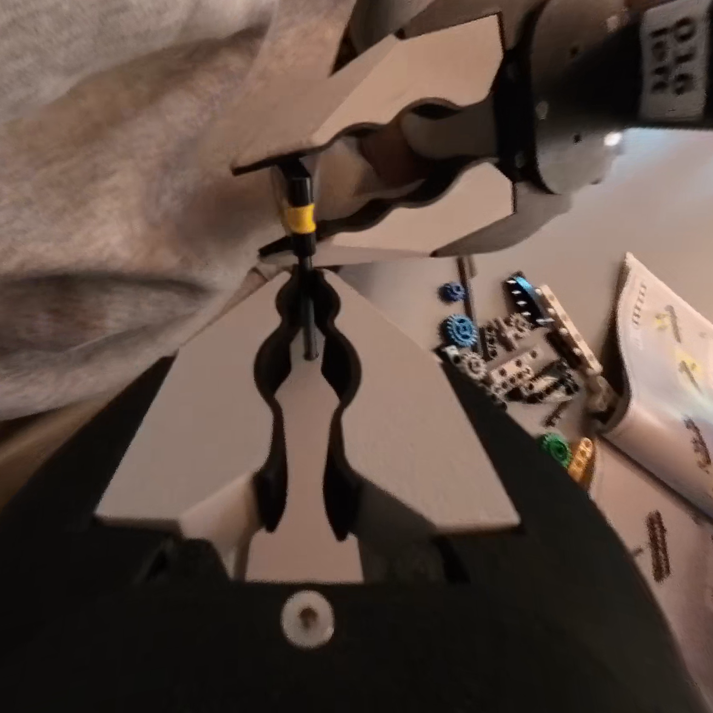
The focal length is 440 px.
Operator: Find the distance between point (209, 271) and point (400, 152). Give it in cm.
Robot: 10.6 centimetres
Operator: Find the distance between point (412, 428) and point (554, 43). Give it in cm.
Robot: 15.5 centimetres
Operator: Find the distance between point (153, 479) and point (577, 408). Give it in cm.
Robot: 30.2 centimetres
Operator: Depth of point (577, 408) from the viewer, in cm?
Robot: 31.5 centimetres
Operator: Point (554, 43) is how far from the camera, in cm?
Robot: 15.3 centimetres
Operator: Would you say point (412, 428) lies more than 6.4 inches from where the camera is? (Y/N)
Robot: N
